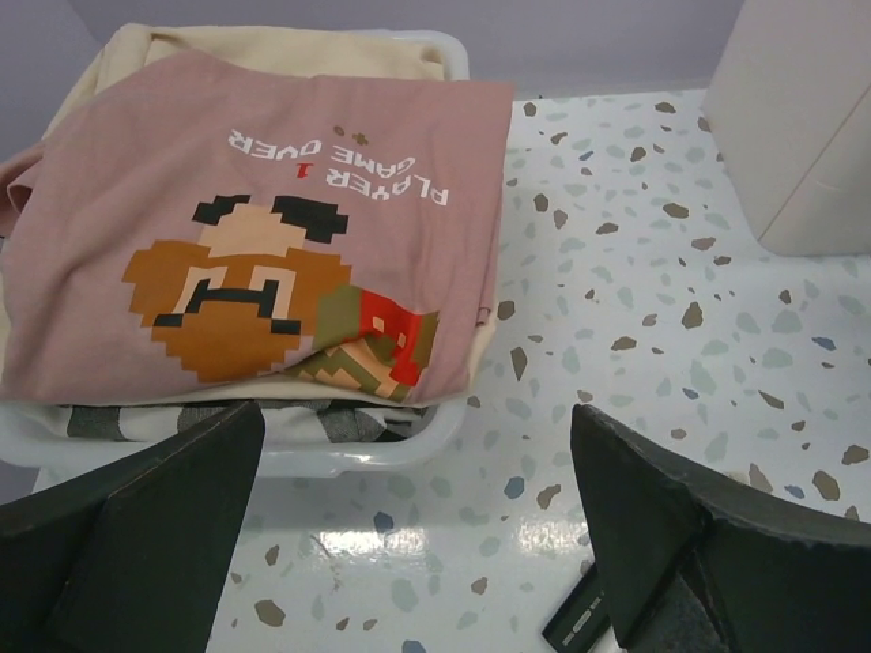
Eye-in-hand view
Straight-line range from the fingertips to the folded pink shirt at <272, 204>: eighteen centimetres.
